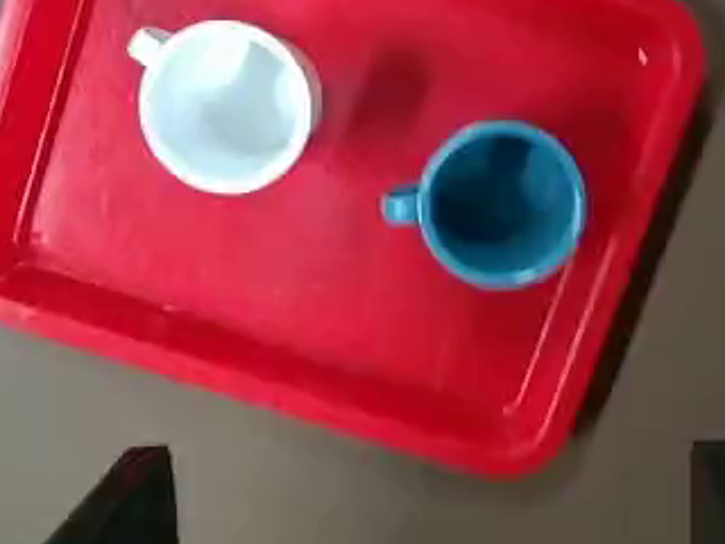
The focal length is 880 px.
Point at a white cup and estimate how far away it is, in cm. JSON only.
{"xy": [229, 94], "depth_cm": 44.3}
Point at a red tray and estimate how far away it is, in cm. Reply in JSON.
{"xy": [282, 298], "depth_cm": 47.1}
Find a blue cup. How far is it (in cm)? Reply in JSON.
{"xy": [497, 200], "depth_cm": 46.4}
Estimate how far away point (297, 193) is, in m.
0.464
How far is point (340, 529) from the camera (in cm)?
49.0
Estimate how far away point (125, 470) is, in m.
0.128
